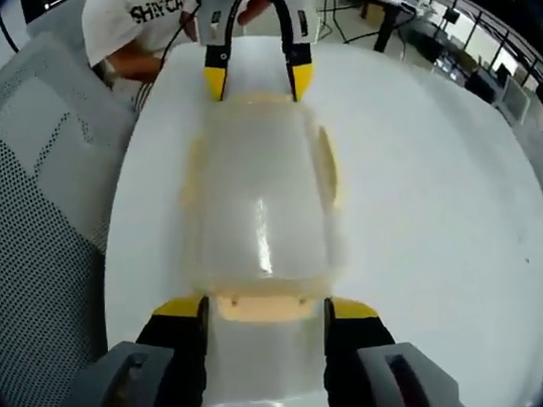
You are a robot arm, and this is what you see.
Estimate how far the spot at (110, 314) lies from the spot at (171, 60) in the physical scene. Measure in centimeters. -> 35.9 cm or so.
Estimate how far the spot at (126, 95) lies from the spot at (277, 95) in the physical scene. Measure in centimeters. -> 51.7 cm or so.
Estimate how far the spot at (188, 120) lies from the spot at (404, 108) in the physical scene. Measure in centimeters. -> 29.2 cm or so.
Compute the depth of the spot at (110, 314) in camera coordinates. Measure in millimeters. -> Roughly 112 mm.
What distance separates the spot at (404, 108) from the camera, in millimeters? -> 248 mm from the camera.
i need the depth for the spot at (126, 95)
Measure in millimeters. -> It's about 452 mm away.
